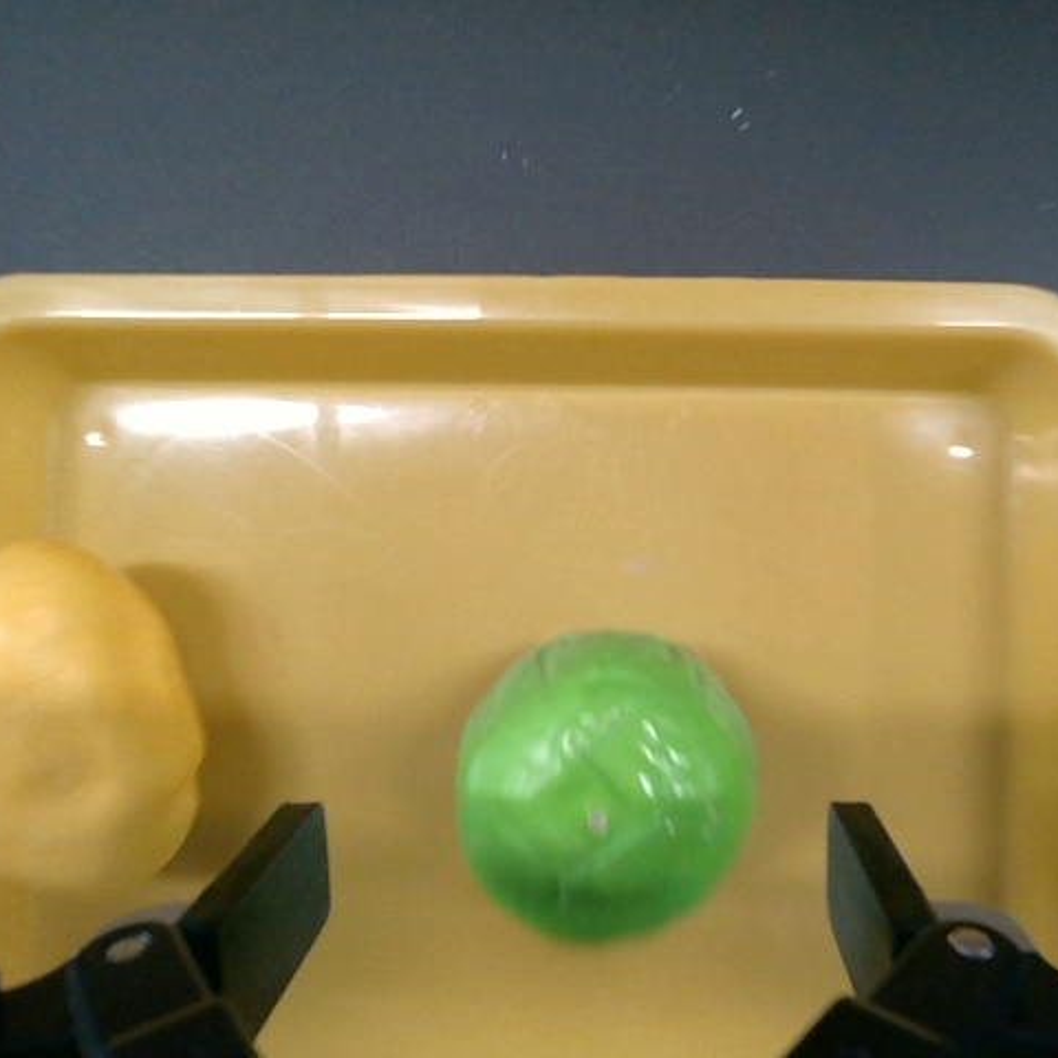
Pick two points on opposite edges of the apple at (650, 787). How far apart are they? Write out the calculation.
Real size: about 7.1 cm
Edges: (457, 787), (757, 787)
Apparent size = 757 - 457 = 300 px
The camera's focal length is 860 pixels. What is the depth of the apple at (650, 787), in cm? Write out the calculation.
Distance from the camera = focal length * real size / apparent size = 860 * 7.1 / 300 = 20.4 cm
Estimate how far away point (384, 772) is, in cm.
25.2
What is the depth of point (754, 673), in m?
0.252
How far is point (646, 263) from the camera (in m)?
0.256
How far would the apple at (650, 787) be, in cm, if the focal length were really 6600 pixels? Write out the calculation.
Distance from the camera = focal length * real size / apparent size = 6600 * 7.1 / 300 = 156.2 cm
